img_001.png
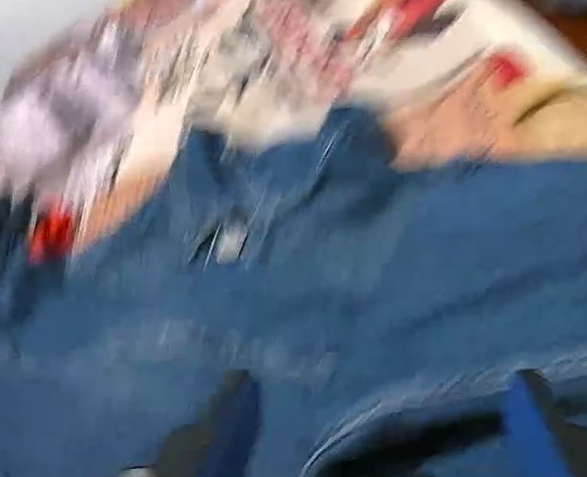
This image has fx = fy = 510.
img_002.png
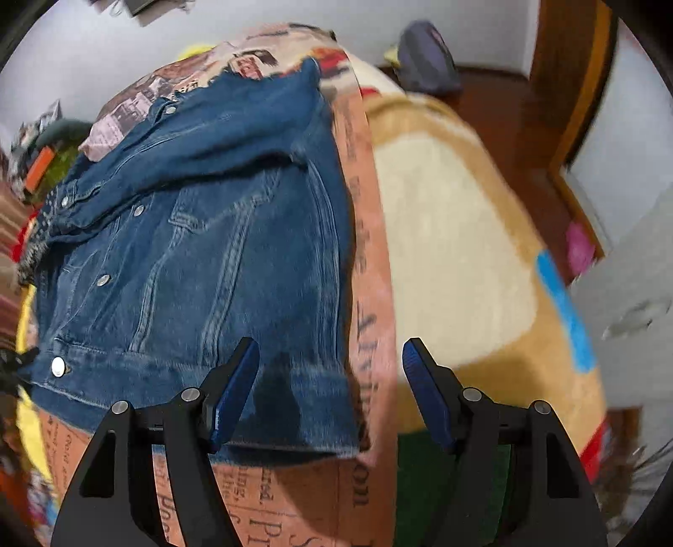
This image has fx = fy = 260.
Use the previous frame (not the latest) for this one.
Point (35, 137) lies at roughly 0.696m from the camera.
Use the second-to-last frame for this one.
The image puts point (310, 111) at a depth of 0.445m.
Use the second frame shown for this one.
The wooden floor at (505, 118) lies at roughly 0.921m from the camera.
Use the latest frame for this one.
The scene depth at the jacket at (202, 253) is 0.180m.
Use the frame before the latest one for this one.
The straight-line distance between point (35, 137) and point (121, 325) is 0.502m.
